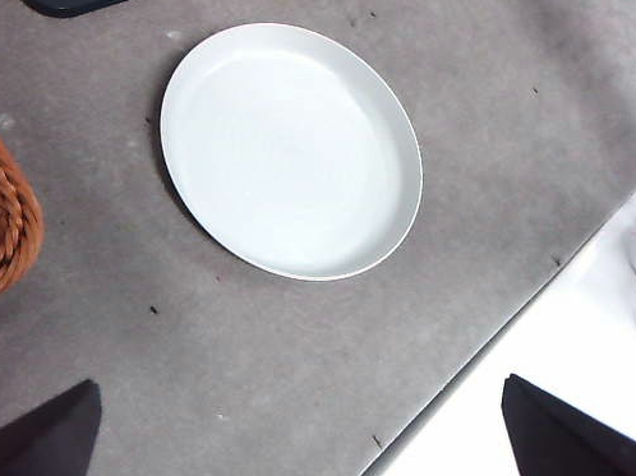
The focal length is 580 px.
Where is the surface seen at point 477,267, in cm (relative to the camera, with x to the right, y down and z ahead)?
(12.0, 2.2, 44.0)

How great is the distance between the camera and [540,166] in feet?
1.657

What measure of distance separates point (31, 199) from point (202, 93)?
0.505 ft

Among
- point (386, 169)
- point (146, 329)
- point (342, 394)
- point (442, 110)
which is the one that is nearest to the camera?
point (146, 329)

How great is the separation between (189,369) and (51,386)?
0.072m

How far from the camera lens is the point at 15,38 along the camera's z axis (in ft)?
1.148

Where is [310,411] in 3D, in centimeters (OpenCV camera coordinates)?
(-0.4, 10.6, 35.1)

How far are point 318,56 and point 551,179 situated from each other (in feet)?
0.748

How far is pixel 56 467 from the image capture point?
102 millimetres

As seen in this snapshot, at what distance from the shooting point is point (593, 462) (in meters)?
0.089

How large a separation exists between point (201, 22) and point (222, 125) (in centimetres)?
8.3

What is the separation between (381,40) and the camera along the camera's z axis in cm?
47.6

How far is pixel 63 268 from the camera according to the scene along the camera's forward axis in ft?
1.045

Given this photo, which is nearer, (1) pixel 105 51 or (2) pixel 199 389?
(2) pixel 199 389

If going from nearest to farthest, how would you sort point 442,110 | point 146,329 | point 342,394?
point 146,329, point 342,394, point 442,110

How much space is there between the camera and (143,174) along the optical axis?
356 millimetres

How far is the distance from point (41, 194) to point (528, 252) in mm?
353

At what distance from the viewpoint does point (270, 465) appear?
0.330m

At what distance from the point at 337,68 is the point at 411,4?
0.399 ft

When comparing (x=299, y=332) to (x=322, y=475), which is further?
(x=299, y=332)

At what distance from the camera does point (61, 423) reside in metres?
0.102

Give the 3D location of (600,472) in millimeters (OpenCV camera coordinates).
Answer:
(42, 35, 87)

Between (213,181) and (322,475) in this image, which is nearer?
(322,475)
